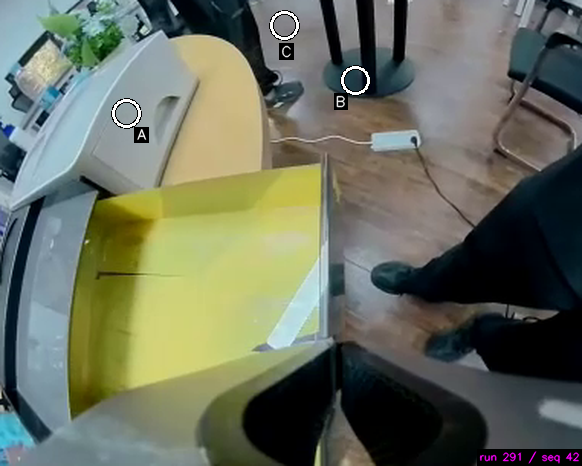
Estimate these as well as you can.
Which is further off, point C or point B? Point C.
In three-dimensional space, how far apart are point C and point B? 49.2 inches.
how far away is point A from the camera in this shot 6.9 inches.
